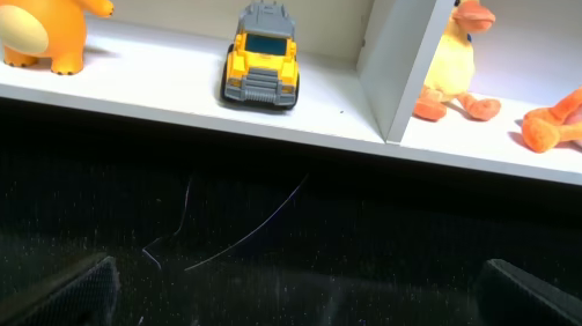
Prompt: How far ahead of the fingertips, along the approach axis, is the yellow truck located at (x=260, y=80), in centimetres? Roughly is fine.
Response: 23

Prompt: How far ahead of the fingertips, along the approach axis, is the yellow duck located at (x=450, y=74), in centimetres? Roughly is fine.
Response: 31

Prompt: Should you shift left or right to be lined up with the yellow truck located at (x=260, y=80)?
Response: left

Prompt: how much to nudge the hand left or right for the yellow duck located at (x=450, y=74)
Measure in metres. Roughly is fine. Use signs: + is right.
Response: 0.16

